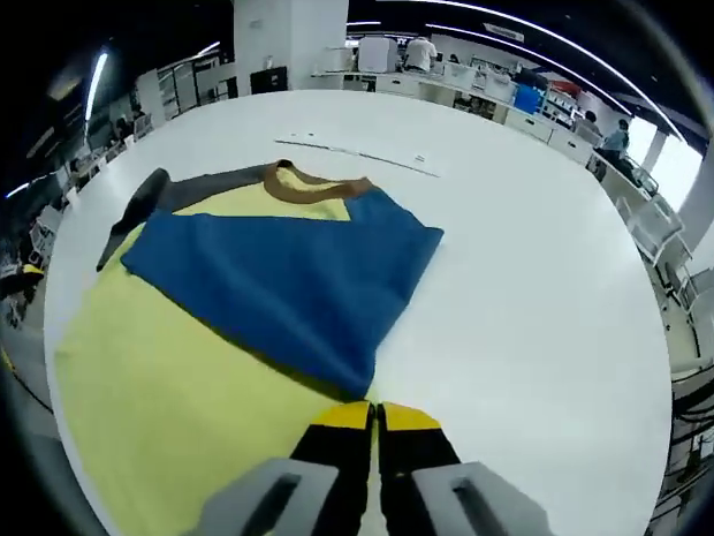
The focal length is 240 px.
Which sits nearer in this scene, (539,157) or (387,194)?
(387,194)

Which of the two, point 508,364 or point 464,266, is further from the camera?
point 464,266

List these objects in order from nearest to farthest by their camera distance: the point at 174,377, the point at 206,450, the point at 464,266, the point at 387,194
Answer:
the point at 206,450, the point at 174,377, the point at 464,266, the point at 387,194

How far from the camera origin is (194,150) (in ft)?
1.374

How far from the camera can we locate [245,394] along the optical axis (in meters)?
0.119

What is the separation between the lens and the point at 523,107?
1.344m

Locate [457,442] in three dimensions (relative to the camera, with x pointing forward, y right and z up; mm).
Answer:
(102, 56, -97)

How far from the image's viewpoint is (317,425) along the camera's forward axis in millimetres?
79

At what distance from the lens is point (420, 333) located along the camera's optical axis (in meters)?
0.150

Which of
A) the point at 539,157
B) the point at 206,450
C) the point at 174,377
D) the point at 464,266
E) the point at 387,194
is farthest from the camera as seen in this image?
the point at 539,157

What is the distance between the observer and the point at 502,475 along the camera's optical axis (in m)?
0.083

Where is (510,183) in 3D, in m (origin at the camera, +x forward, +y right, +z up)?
(0.303, 0.231, 0.135)

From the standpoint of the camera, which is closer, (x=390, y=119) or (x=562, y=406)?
(x=562, y=406)

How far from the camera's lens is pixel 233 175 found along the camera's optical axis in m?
0.294

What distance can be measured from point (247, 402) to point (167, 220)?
0.222 m

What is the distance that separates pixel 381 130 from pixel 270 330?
41.5 cm

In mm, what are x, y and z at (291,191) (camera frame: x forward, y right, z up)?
(247, -70, 83)

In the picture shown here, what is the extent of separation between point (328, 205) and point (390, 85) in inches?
85.23

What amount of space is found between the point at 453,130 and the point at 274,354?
0.548m

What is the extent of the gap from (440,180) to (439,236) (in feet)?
0.429

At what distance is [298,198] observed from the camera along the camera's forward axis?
0.239 metres

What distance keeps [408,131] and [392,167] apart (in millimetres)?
183

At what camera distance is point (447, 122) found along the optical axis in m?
0.501
